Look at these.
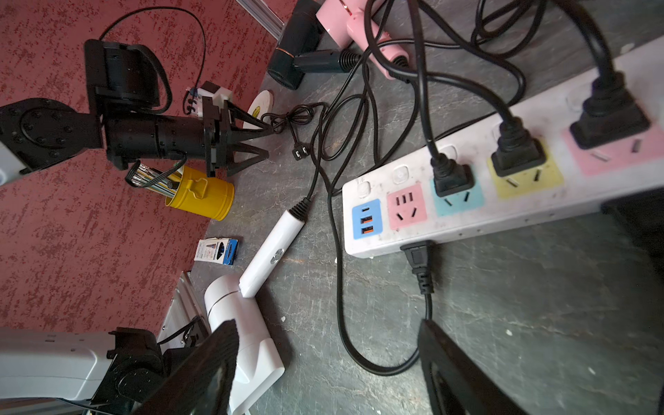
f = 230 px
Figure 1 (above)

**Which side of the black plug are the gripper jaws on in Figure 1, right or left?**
left

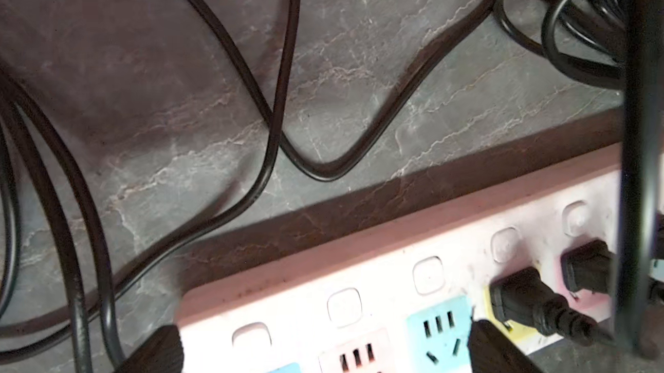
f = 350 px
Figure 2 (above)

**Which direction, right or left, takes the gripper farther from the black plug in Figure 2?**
left

